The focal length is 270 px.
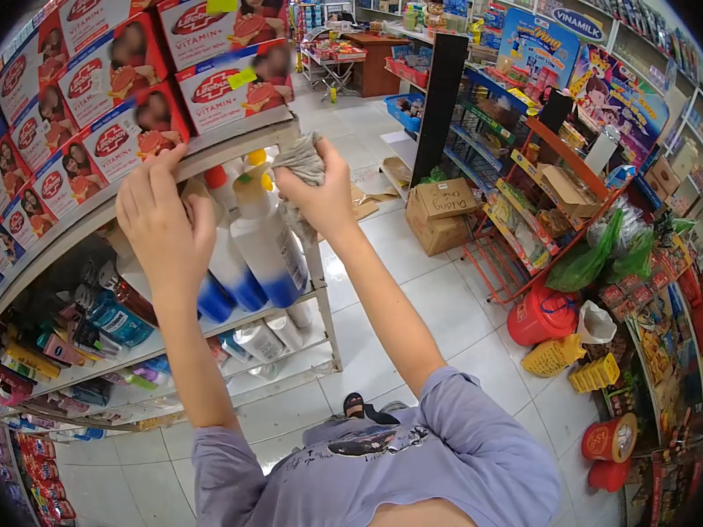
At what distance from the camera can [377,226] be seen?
1.622 metres

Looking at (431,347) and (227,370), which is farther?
(227,370)

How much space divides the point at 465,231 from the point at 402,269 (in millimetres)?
458

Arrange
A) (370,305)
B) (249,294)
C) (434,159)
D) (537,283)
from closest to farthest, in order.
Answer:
(370,305) < (249,294) < (537,283) < (434,159)

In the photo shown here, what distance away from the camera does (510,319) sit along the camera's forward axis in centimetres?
132.5

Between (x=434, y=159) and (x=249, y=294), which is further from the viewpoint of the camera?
(x=434, y=159)

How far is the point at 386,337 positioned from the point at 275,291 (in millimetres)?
185

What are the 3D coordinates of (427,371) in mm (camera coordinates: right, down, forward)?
(92, 130, 298)

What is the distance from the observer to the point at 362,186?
72.29 inches

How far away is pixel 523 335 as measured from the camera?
1211 mm

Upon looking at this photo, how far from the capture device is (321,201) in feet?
0.768

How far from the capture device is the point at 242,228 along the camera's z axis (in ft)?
0.926

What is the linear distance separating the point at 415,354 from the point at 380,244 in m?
1.280

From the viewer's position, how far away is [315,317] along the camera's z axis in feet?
2.348

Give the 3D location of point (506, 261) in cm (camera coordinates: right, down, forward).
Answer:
(100.4, -1.5, 154.3)

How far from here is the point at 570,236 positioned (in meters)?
1.028

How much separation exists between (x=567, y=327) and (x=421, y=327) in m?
1.188

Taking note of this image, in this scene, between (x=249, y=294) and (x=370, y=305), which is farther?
(x=249, y=294)

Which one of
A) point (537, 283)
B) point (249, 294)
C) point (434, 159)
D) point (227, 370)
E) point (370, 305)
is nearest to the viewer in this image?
point (370, 305)

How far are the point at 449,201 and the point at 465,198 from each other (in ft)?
0.380

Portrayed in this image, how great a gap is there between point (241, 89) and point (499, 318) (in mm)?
1639

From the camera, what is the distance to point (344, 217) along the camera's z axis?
25.2 centimetres

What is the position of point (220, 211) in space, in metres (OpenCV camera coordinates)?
(-0.155, -0.062, 0.288)
